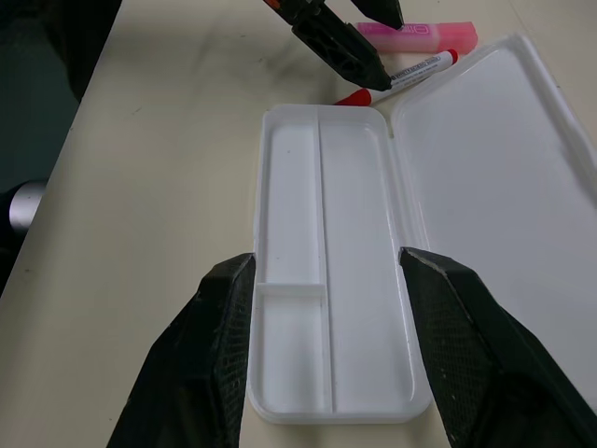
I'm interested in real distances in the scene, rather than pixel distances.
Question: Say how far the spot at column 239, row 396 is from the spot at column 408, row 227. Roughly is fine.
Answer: Around 7in, point to point.

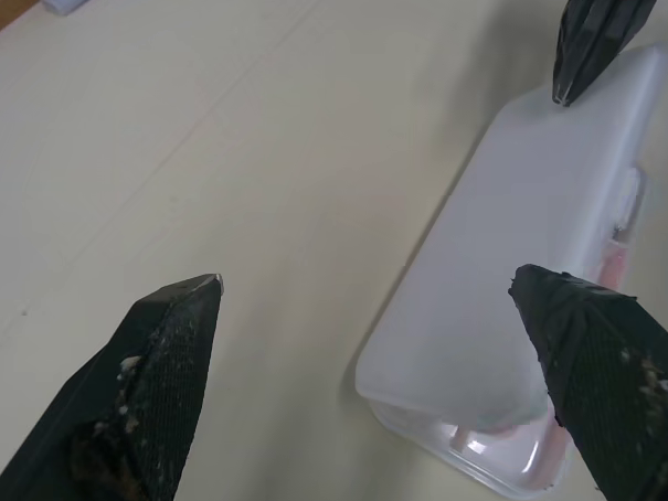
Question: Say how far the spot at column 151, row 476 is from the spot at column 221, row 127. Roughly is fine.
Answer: Around 11in, point to point.

